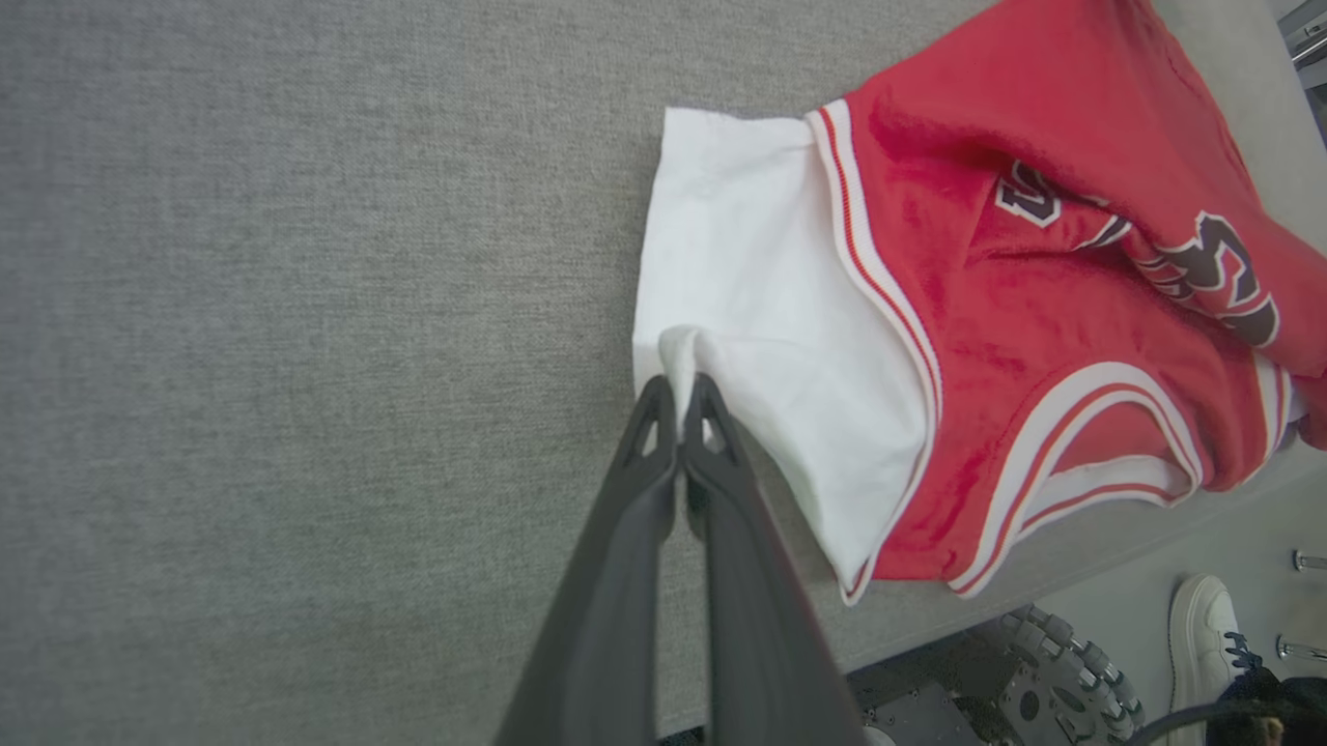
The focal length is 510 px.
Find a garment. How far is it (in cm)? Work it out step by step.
Location: (1029, 210)
Edge pixels: (897, 65), (1049, 522)
Size in the image = √((1049 - 897)² + (522 - 65)²) = 482 px
True size ≈ 18.8 cm
Distance = focal length · true size / size in the image = 510 · 18.8 / 482 = 19.9 cm
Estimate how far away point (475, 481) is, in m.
0.130
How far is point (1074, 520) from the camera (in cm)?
21.1
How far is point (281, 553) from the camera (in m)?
0.115
